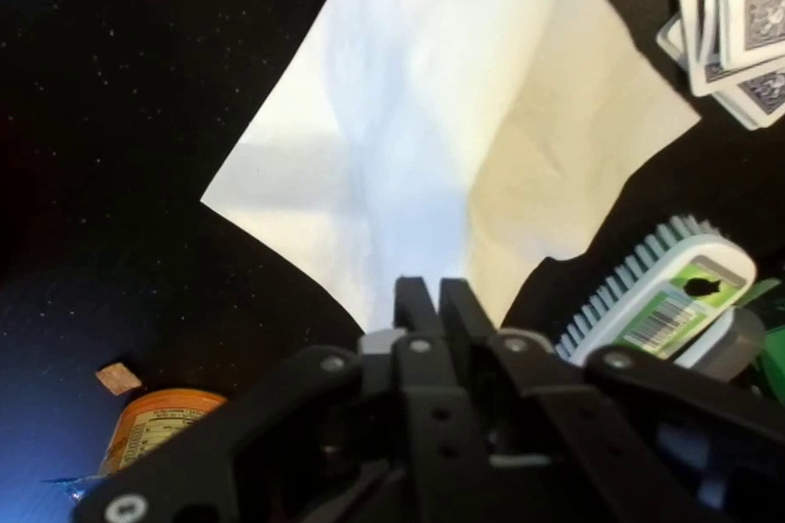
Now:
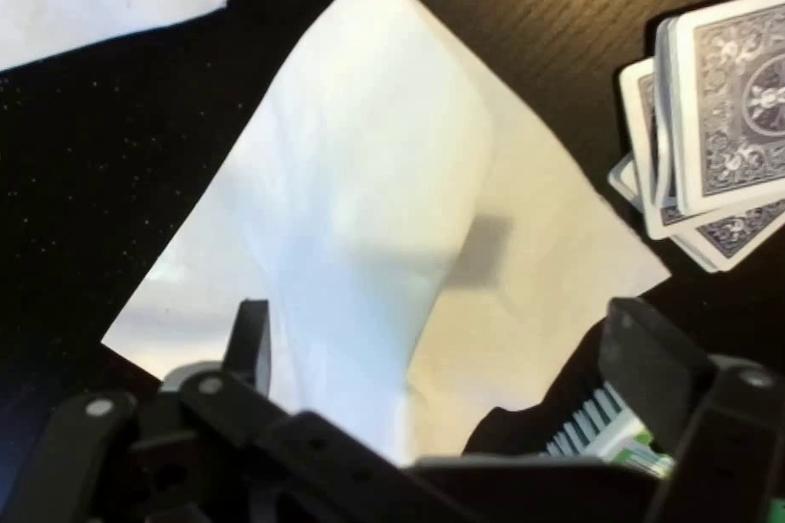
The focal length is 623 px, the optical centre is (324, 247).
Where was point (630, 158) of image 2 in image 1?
[678, 17]
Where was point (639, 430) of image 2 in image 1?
[676, 272]
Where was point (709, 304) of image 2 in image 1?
[748, 161]
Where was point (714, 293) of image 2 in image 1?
[754, 150]
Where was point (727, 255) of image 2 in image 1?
[767, 111]
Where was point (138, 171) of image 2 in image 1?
[231, 42]
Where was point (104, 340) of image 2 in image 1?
[203, 199]
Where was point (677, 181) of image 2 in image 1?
[721, 36]
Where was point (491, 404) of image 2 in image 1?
[542, 254]
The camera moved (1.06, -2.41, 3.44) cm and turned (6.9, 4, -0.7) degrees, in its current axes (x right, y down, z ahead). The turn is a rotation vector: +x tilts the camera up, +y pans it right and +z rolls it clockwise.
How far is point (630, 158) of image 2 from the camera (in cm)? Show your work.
Same point in image 1: (678, 17)
Lens distortion: small
With the camera's turn undone = (678, 17) rotated by (-6.9, -4, 0.7) degrees = (614, 109)
Shift in y = 109 - 158 = -49 px
Pixels from centre = 109 - 247 = -138 px
Depth = (focal length × move down - pixels from centre × move ahead) / shift = (623 × (-2.41) - (-138) × 3.44) / (-49) = (-1501.43 - (-474.72)) / (-49) = -1026.71 / (-49) = 21.0 cm
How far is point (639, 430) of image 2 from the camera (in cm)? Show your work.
Same point in image 1: (676, 272)
Lens distortion: small
With the camera's turn undone = (676, 272) rotated by (-6.9, -4, 0.7) degrees = (624, 350)
Shift in y = 350 - 430 = -80 px
Pixels from centre = 350 - 247 = 103 px
Depth = (focal length × move down - pixels from centre × move ahead) / shift = (623 × (-2.41) - 103 × 3.44) / (-80) = (-1501.43 - 354.32) / (-80) = -1855.75 / (-80) = 23.2 cm
